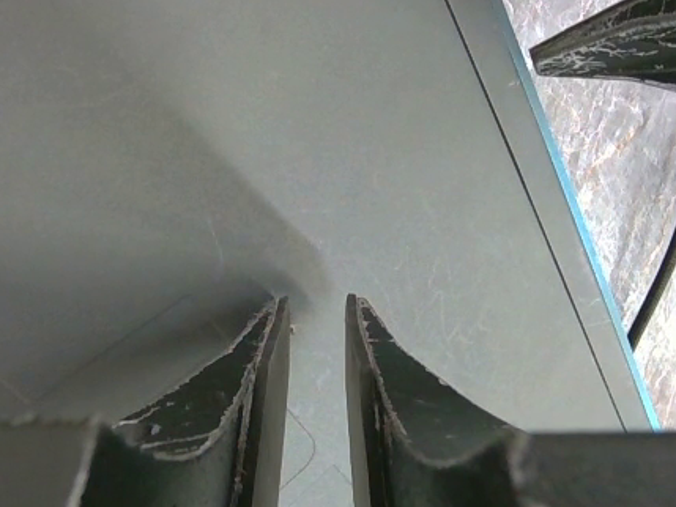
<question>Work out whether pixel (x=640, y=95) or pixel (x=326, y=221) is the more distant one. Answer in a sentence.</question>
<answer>It's pixel (x=640, y=95).</answer>
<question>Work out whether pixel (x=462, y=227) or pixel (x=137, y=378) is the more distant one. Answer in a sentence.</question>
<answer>It's pixel (x=462, y=227).</answer>
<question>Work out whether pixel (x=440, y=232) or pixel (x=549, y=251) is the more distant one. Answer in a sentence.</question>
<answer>It's pixel (x=549, y=251).</answer>
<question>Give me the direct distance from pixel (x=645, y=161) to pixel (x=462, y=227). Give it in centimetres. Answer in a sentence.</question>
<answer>It comes to 19.8 cm.</answer>
